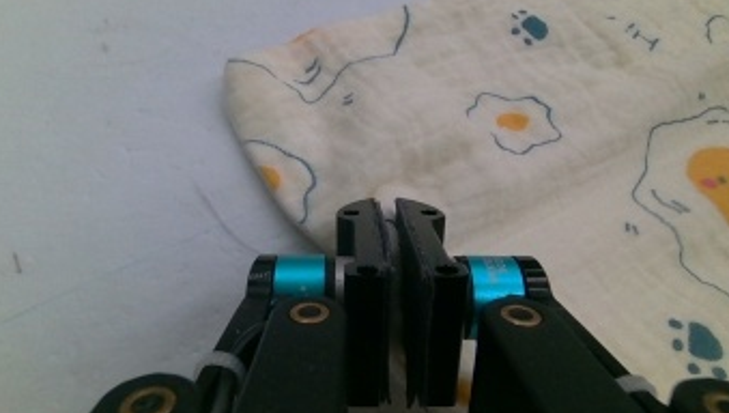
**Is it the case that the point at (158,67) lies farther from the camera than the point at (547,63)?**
No.

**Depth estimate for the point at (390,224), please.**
10.3 centimetres.

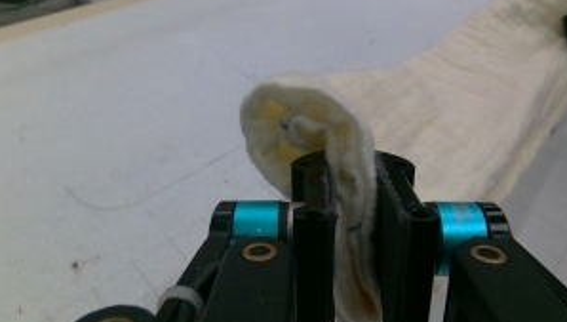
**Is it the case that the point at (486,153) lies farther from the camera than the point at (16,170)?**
No.

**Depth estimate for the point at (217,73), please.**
32.5 centimetres.

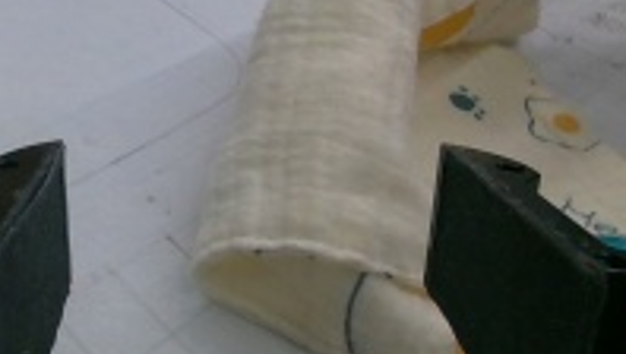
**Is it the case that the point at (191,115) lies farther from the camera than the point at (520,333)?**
Yes.

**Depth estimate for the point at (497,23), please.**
29.8 centimetres.

